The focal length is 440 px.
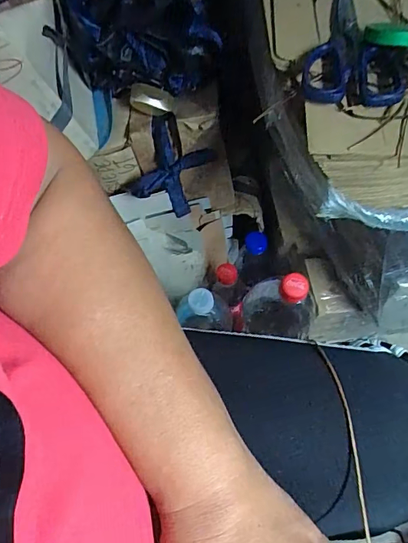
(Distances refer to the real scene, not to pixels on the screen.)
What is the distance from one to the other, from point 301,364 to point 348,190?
157 millimetres

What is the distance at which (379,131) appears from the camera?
0.360 metres

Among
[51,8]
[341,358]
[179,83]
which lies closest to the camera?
[341,358]

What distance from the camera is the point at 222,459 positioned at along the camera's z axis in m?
0.221

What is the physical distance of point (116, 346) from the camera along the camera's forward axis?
0.224 metres

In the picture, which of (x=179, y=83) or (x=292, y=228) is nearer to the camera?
(x=179, y=83)

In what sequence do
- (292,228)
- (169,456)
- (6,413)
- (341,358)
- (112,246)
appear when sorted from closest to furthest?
(6,413)
(169,456)
(112,246)
(341,358)
(292,228)

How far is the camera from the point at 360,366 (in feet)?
1.028

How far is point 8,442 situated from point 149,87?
0.475 meters

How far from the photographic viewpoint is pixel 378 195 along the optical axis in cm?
37.0

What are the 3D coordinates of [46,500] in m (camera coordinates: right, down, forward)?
(-0.060, 0.088, 0.161)

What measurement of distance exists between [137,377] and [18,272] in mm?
83

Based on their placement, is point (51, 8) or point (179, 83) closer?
point (51, 8)

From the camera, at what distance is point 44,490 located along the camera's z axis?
0.530ft

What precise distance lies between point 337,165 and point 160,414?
24.8 cm

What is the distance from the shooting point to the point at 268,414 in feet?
0.893

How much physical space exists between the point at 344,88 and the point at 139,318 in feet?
0.902

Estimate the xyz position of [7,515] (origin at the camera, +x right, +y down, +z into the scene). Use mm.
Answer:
(-63, 78, 135)

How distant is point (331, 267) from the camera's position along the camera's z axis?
0.577m

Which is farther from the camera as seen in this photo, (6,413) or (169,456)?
(169,456)

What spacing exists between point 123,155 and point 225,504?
0.417 m

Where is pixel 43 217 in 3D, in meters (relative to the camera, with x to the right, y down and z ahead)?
(-0.083, -0.028, 0.225)

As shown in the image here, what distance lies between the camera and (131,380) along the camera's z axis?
0.222 m
